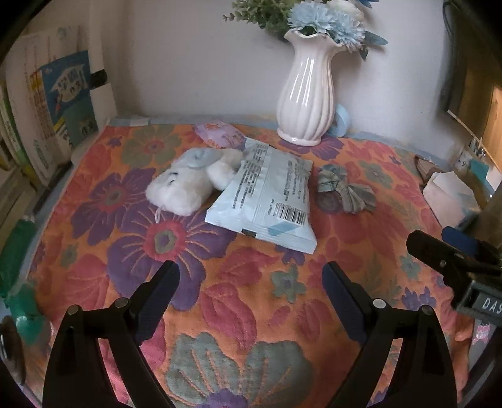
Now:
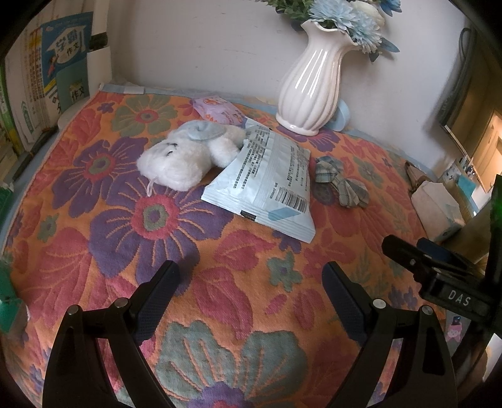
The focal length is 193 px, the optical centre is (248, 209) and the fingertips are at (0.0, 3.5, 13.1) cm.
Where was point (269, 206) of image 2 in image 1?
[268, 222]
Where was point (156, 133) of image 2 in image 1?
[163, 162]
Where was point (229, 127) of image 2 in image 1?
[226, 151]
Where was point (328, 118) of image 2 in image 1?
[327, 125]
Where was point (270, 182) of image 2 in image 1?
[267, 199]
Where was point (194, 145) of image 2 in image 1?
[193, 173]
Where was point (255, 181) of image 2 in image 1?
[252, 200]
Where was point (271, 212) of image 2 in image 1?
[271, 227]
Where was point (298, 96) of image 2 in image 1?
[294, 108]
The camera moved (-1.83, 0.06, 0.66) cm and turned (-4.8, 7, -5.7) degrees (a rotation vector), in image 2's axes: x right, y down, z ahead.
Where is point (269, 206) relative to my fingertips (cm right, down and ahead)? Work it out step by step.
Same point in image 1: (268, 222)
Lens distortion: small
Corrected for the turn = (268, 222) rotated by (4.8, -7, 5.7) degrees = (244, 207)
Shift in x = 244 − 269 = -25 px
Pixels from centre = 244 − 248 = -4 px
Depth = (focal length × move right − pixels from centre × move ahead) / shift = (193 × (-1.83) − (-4) × 0.66) / (-25) = (-353.19 − (-2.64)) / (-25) = -350.55 / (-25) = 14.0 cm
Right of the camera = (x − centre x) × depth / focal length = (269 − 248) × 14.0 / 193 = 1.5 cm
Down from the camera = (y − centre y) × depth / focal length = (206 − 209) × 14.0 / 193 = -0.2 cm
Offset = (right, down, depth) − fingertips = (1.5, -0.2, 14.0) − (0.0, 3.5, 13.1) = (1.5, -3.7, 0.9) cm
Between the fingers? no
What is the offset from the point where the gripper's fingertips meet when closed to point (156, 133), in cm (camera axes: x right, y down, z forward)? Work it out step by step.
Same point in image 1: (163, 162)
Lens distortion: too large to triangulate
Depth by eye ≈ 19.0 cm
Right of the camera ≈ -10.5 cm
Down from the camera ≈ -8.7 cm
Offset = (right, down, depth) − fingertips = (-10.5, -8.7, 19.0) − (0.0, 3.5, 13.1) = (-10.5, -12.2, 5.9) cm
Between the fingers? no
